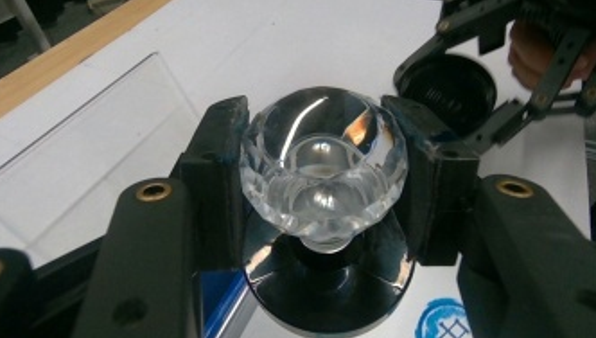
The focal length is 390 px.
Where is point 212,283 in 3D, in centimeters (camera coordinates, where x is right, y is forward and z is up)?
(-5.0, 23.2, -6.7)

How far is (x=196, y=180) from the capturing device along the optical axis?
7.4cm

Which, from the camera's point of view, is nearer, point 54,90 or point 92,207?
point 92,207

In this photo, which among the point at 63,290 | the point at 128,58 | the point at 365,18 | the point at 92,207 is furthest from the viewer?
the point at 365,18

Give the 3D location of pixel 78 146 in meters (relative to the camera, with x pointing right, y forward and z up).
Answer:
(-0.130, 0.228, 0.013)

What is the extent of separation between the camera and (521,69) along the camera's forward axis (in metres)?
0.256

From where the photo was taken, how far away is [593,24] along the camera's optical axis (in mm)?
206

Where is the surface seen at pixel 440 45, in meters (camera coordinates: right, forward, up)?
(0.088, 0.239, 0.076)

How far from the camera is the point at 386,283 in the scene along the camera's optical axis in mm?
99

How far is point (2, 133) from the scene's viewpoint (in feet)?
1.147

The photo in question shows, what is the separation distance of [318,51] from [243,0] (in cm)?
16.4

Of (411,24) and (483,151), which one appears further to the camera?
(411,24)

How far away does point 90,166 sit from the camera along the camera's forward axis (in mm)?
238

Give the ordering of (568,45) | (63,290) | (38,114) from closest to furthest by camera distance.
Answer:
1. (63,290)
2. (568,45)
3. (38,114)

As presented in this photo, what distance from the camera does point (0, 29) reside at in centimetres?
156.3

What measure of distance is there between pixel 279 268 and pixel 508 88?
358 mm

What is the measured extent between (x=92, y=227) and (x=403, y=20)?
0.397 meters

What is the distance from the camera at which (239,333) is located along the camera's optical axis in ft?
0.742

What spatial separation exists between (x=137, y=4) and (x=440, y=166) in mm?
594

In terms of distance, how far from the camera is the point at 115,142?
0.250m

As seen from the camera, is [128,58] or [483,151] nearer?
[483,151]

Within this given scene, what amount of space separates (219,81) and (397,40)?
0.204 meters

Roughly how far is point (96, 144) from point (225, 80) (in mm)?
183
